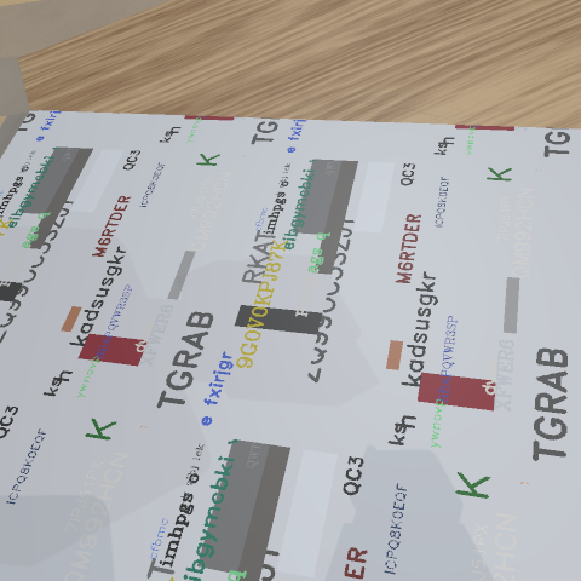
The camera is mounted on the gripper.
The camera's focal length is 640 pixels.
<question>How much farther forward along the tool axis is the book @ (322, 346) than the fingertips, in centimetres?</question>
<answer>7.5 centimetres.</answer>
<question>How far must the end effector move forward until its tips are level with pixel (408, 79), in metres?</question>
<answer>0.180 metres.</answer>
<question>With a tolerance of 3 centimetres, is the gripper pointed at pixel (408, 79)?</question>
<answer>No.</answer>
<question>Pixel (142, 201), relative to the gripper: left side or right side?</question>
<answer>Left.</answer>
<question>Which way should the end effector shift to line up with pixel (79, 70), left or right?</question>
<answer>Left.</answer>
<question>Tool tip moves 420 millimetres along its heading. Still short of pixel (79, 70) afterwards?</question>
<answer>No.</answer>
